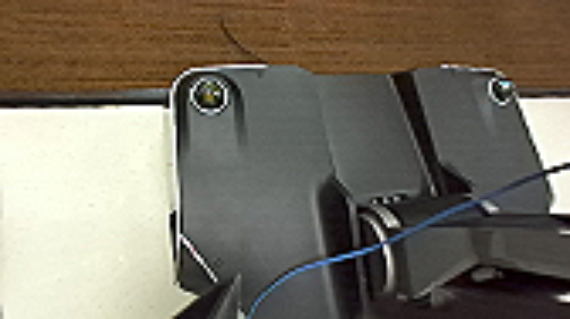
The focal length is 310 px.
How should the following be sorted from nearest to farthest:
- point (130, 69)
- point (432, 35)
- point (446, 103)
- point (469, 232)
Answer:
point (469, 232), point (446, 103), point (130, 69), point (432, 35)

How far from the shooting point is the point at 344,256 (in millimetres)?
353

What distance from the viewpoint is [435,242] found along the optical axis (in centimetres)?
31.4

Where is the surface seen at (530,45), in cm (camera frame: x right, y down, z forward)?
(82.2, -38.1, 102.6)

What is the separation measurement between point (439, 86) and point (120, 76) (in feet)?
2.187

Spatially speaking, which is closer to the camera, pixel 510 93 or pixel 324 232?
pixel 324 232

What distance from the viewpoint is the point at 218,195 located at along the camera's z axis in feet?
1.387

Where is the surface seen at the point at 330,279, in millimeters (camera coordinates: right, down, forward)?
(61, 160, 408)

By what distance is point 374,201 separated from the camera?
0.485 m

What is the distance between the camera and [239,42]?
772 mm

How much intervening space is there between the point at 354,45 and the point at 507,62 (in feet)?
1.757

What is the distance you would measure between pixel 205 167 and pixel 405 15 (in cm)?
81.3

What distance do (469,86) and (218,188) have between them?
50.7 centimetres

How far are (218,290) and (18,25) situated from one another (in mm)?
839

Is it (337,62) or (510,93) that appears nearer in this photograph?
(510,93)

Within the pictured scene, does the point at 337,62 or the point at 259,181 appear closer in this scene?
the point at 259,181

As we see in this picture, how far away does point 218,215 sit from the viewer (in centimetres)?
41.6

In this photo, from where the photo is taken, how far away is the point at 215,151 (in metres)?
0.438

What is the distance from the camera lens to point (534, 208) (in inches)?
21.92

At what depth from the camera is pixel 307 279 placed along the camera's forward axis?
0.404m

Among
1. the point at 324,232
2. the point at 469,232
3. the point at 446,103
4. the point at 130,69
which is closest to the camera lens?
the point at 469,232

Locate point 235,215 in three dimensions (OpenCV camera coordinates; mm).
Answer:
(-67, 76, 419)

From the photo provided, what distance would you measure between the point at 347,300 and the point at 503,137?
1.427ft
